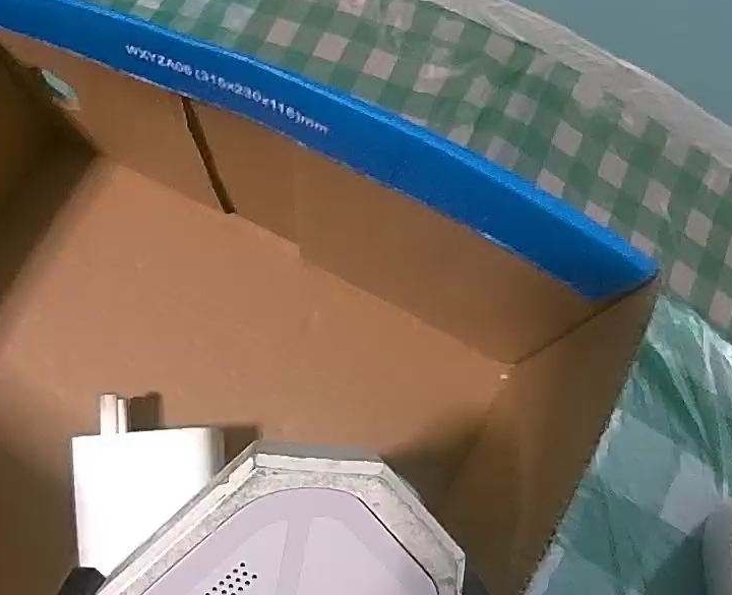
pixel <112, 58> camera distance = 15.8cm
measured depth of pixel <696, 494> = 22.8cm
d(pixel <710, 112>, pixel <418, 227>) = 63.5cm
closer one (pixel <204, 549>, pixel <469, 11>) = Pixel <204, 549>
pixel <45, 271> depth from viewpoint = 23.5cm
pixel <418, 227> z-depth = 17.0cm
